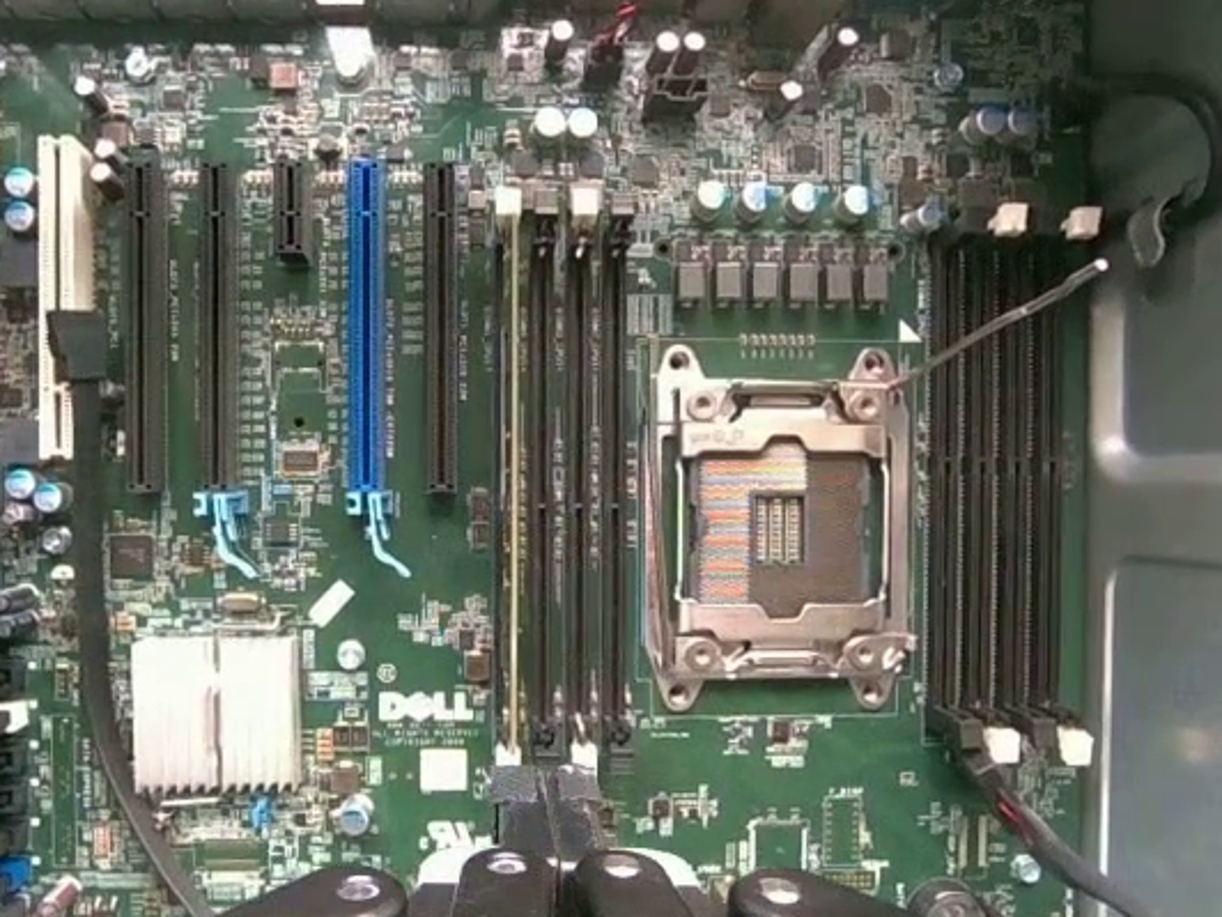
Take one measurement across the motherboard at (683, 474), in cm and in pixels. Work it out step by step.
Actual span ≈ 30.5 cm
Edges: (7, 501), (1081, 459)
Span in pixels = sqrt((1081 - 7)^2 + (501 - 459)^2) = 1075 px
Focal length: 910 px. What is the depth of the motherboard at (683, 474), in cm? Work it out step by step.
Depth = focal length * actual span / span in pixels = 910 * 30.5 / 1075 = 25.8 cm
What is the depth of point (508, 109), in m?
0.25
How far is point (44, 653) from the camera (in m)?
0.25
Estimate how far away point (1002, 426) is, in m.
0.26
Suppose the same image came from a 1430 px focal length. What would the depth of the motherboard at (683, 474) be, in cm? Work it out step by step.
Depth = focal length * actual span / span in pixels = 1430 * 30.5 / 1075 = 40.6 cm
